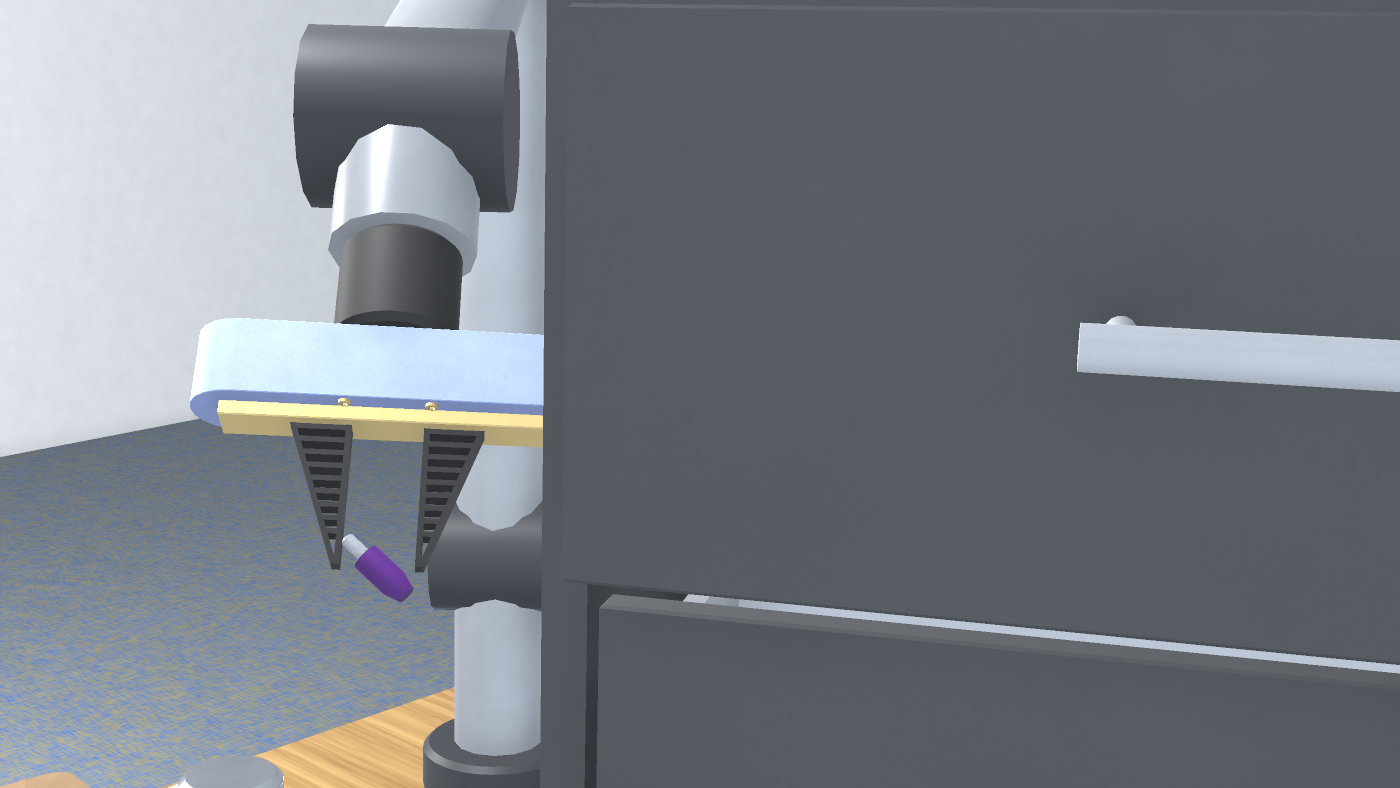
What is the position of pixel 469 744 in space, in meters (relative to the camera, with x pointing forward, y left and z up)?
(1.065, 0.162, -0.246)

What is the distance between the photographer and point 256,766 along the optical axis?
0.80m

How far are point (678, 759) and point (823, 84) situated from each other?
0.20 metres

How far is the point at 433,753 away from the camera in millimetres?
1064

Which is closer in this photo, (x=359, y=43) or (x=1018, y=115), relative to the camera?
(x=1018, y=115)

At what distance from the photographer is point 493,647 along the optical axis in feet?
3.43

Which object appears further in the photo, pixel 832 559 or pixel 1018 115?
pixel 832 559

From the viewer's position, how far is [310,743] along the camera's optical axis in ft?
3.80

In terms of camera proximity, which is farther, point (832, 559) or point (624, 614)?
point (624, 614)

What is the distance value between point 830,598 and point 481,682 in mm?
702

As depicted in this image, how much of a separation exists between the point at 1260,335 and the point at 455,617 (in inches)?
31.92

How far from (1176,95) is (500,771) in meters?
0.80

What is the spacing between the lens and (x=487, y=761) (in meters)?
1.05

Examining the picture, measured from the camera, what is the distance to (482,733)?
3.474 feet

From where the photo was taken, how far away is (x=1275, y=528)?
0.36 metres

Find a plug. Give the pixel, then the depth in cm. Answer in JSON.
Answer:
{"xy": [379, 569], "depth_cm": 57.9}

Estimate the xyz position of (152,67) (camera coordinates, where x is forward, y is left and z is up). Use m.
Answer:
(4.962, 1.787, 1.066)

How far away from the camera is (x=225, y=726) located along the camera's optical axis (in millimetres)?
2694
